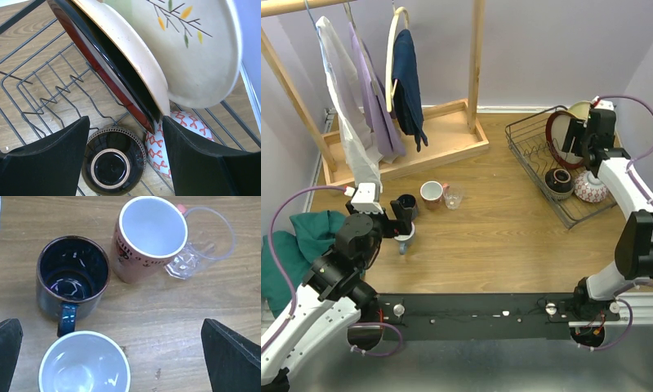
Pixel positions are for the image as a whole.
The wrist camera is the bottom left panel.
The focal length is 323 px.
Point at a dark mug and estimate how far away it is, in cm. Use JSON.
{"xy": [73, 271], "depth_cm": 33.7}
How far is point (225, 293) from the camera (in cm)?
40.2
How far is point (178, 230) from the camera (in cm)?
31.8
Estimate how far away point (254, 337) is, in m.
0.389
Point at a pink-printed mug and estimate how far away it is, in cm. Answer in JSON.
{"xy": [148, 235], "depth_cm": 35.3}
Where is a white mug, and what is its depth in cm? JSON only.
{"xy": [84, 378], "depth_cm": 31.2}
